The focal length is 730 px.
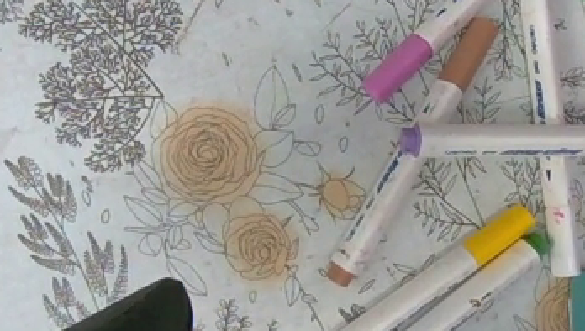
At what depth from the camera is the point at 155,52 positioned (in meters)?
0.300

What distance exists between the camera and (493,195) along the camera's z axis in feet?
0.981

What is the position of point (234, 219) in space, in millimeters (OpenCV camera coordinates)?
(-22, 22, 299)

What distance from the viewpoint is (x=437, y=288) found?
287 millimetres

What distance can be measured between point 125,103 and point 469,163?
14.1 cm

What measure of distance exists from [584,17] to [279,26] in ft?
0.423

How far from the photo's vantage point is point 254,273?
29.8 centimetres

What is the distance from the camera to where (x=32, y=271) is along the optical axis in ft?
0.979

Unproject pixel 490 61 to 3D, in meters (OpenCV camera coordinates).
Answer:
(0.083, -0.044, 0.300)

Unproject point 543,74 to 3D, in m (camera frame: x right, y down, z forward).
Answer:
(0.103, -0.038, 0.290)

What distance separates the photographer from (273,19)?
0.984 feet

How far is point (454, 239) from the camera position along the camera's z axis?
0.980 ft

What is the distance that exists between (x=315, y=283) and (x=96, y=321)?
18.4cm

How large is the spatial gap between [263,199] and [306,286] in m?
0.040

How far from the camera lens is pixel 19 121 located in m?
0.299

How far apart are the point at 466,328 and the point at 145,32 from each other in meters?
0.177

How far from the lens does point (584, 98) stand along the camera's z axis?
300mm

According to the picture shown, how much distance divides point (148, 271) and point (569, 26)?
202 mm
